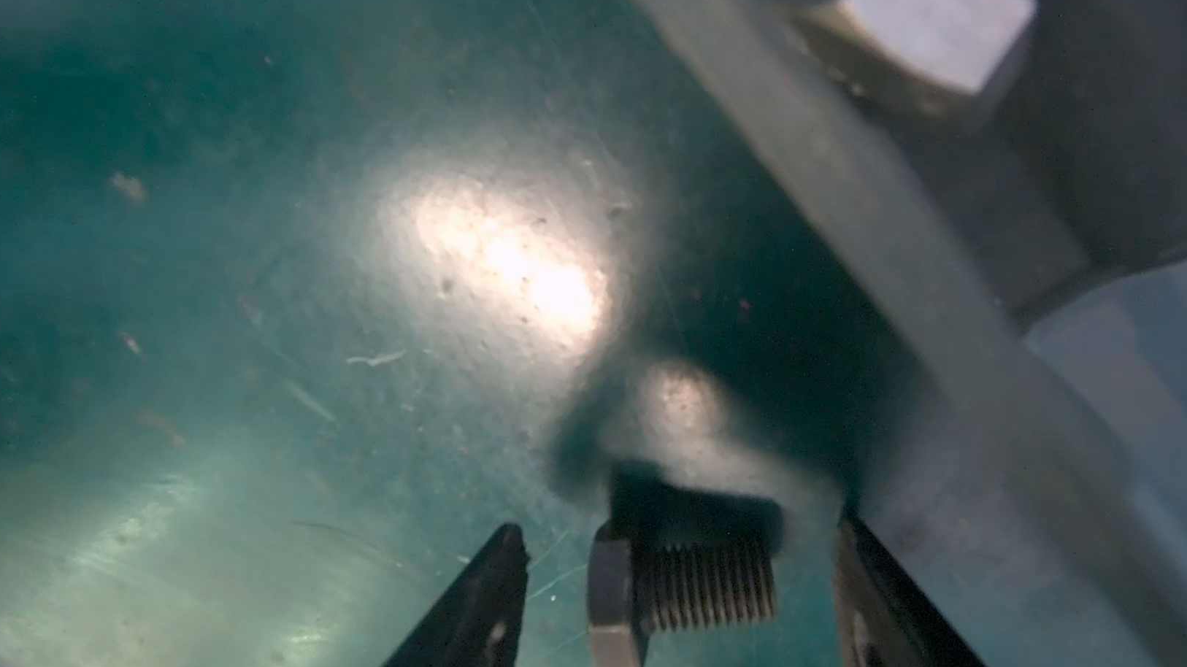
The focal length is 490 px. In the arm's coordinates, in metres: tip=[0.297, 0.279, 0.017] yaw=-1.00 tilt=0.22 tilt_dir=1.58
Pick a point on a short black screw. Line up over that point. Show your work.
Short black screw: pixel (679, 592)
Going straight down, the gripper lands at: (667, 565)
Gap right in the image ≈ 0.003 m
Gap up in the image ≈ 0.001 m
Image right, in the arm's axes = (cos(yaw), sin(yaw)) = (cos(-1.00), sin(-1.00)) = (0.540, -0.841)
Image up, in the arm's axes = (-sin(yaw), cos(yaw)) = (0.841, 0.540)
Move = gap right · image right + gap up · image up = 0.003 · (0.540, -0.841) + 0.001 · (0.841, 0.540) = (0.002, -0.002) m
Target = tip + move = (0.297, 0.279) + (0.002, -0.002) = (0.299, 0.277) m
Length of the move = √(0.002² + (-0.002)²) = 0.003 m
Already lined up (within 0.02 m)? 0.003 < 0.02, so yes
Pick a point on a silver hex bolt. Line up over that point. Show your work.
Silver hex bolt: pixel (915, 14)
Going straight down, the gripper lands at: (667, 565)
Gap right in the image ≈ 0.025 m
Gap up in the image ≈ 0.086 m
Image right, in the arm's axes = (cos(yaw), sin(yaw)) = (cos(-1.00), sin(-1.00)) = (0.540, -0.841)
Image up, in the arm's axes = (-sin(yaw), cos(yaw)) = (0.841, 0.540)
Move = gap right · image right + gap up · image up = 0.025 · (0.540, -0.841) + 0.086 · (0.841, 0.540) = (0.086, 0.025) m
Target = tip + move = (0.297, 0.279) + (0.086, 0.025) = (0.383, 0.304) m
Length of the move = √(0.086² + 0.025²) = 0.090 m
Already lined up (within 0.02 m)? 0.090 ≥ 0.02, so no
